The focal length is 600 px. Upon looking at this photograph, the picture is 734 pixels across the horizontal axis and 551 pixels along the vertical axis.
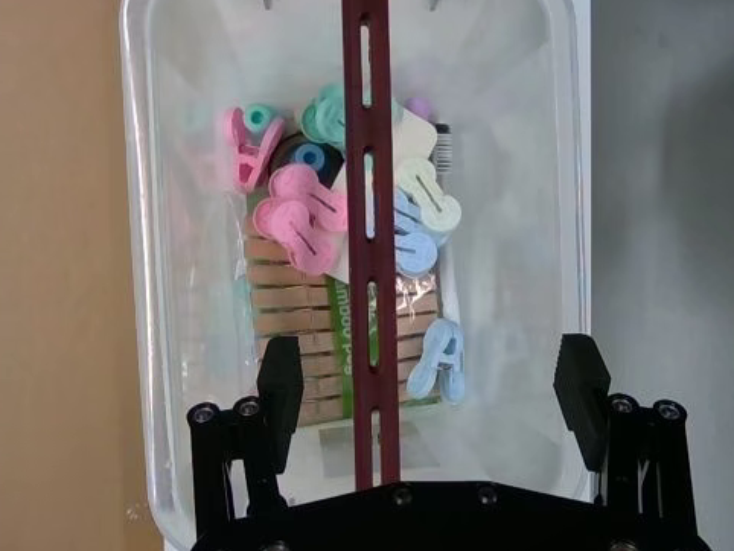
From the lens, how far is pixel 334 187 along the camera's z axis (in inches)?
14.12

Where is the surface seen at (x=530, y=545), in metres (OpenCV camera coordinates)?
(0.031, 0.051, 0.110)

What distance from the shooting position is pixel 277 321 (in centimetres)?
37.6

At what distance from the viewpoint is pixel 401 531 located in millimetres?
113

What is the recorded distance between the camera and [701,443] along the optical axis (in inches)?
46.11

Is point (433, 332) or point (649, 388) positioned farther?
point (649, 388)

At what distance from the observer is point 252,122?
1.231ft

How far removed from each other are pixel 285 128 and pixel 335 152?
4.3cm

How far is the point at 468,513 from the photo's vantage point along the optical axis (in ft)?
0.381

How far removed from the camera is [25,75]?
0.424 metres

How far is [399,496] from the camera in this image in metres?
0.121

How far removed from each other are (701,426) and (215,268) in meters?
1.140

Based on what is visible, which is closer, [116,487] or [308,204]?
[308,204]

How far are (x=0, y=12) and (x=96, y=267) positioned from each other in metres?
0.185

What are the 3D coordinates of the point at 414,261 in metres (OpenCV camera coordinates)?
(0.031, -0.009, 0.383)

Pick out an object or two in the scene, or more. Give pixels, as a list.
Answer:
- reddish-brown wooden bar handle [367, 156]
- clear plastic basket [177, 230]

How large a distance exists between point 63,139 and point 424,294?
0.904 feet

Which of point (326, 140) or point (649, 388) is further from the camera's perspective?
point (649, 388)
